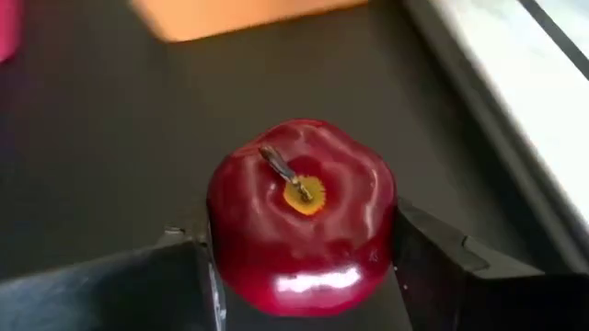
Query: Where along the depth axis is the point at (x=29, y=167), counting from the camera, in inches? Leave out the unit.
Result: 7.5
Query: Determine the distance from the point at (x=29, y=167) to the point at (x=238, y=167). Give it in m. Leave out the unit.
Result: 0.183
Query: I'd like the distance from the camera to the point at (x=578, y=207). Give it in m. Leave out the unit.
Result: 0.150
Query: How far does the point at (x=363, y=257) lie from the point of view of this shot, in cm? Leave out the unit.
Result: 8.3
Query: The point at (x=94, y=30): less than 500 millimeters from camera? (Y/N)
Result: Y
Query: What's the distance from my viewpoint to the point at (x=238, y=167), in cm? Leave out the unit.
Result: 9.0
